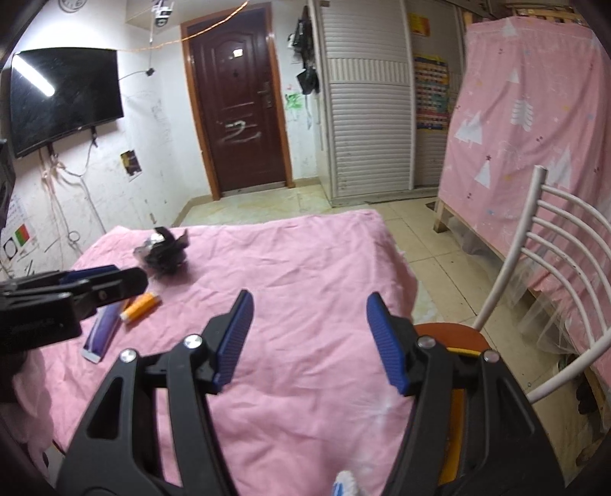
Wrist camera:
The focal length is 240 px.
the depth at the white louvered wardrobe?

roughly 60.9 inches

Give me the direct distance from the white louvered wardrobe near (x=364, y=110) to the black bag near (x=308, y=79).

roughly 18.7 inches

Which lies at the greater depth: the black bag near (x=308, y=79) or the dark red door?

the dark red door

